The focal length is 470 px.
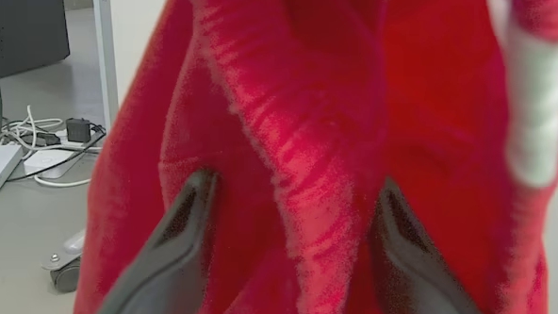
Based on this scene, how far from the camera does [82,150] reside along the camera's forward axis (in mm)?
1262

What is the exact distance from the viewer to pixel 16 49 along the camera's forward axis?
75.03 inches

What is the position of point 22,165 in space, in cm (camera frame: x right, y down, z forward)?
(-66.9, 2.2, 121.6)

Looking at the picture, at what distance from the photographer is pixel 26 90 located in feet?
5.830

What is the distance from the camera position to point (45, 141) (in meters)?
1.296

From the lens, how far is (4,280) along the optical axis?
840 millimetres

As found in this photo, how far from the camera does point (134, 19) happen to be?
2.483 feet

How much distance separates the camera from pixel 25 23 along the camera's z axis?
191.8cm

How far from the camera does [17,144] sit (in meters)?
1.267

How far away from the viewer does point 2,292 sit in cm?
81.4
